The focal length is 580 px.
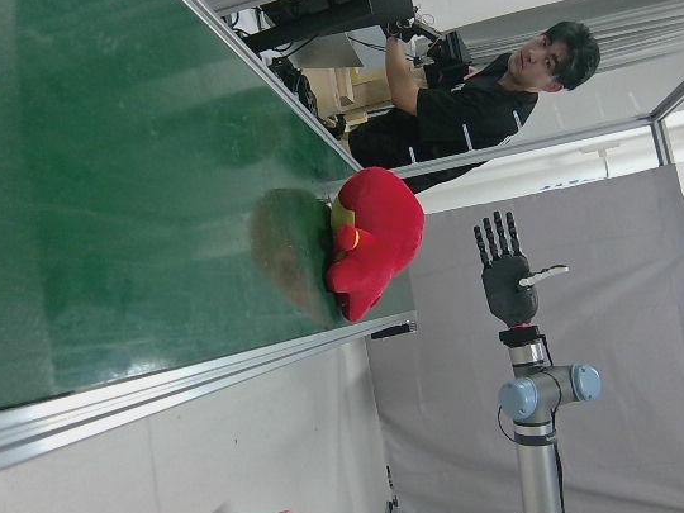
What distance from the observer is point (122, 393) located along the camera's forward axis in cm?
26.1

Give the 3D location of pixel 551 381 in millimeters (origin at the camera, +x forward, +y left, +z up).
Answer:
(1204, -426, -255)

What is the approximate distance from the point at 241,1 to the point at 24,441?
55.1cm

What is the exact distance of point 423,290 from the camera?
173.6 centimetres

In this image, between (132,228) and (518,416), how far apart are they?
3.366ft

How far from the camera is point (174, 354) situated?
0.307m

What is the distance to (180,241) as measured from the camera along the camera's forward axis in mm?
337

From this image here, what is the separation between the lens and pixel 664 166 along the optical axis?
1577 mm

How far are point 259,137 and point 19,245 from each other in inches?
12.61

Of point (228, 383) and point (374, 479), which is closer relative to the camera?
point (228, 383)

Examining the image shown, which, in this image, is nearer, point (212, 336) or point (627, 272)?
point (212, 336)

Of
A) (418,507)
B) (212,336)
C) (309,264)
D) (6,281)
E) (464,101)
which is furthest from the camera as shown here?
(464,101)

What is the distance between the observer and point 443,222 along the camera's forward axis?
1.735 metres

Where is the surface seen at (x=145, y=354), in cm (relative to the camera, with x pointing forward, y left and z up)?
(28.1, 9.5, -4.7)

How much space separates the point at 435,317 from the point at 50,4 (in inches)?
61.01

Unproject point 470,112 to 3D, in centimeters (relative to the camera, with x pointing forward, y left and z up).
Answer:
(187.0, -41.3, 46.4)

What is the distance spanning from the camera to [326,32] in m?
1.232

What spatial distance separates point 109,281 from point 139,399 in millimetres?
57

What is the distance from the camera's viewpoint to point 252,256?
44.6cm

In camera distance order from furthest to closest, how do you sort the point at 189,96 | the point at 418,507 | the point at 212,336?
the point at 418,507
the point at 189,96
the point at 212,336

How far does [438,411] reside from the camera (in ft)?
5.631

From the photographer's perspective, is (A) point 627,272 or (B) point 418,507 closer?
(A) point 627,272

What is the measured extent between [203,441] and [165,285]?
0.480 m
